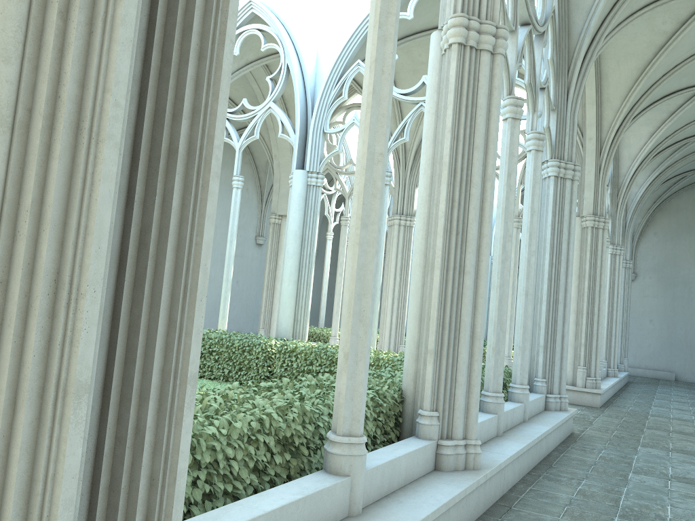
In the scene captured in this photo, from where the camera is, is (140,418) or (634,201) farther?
(634,201)

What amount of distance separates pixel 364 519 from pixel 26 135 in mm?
2751

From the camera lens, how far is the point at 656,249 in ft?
78.8

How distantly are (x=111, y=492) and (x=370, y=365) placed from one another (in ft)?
24.7

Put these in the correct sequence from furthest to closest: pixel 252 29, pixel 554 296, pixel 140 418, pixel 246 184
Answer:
pixel 246 184 → pixel 252 29 → pixel 554 296 → pixel 140 418

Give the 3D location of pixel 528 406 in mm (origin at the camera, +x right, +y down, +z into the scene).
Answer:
(2267, 1825, 7544)

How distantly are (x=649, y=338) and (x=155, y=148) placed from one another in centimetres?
2542

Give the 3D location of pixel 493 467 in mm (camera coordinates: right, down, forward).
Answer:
(1204, 1707, 4957)

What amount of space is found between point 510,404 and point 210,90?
6.24m

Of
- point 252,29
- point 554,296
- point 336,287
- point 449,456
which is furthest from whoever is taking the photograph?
point 336,287

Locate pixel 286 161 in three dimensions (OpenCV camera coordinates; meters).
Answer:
(-1.72, -2.81, 17.03)

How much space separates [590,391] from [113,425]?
40.7 ft

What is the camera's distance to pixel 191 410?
1923 mm

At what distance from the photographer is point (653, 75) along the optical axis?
1264 centimetres

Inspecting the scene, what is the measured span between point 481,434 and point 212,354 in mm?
6323

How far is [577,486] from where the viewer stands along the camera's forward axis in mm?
5989

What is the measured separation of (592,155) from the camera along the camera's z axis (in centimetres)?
1319

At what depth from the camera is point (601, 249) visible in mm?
13154

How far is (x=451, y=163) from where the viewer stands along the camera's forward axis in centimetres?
493

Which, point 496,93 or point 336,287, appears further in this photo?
point 336,287

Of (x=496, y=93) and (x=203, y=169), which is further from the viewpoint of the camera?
(x=496, y=93)

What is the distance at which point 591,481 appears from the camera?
20.5 feet

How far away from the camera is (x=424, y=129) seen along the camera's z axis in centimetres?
531
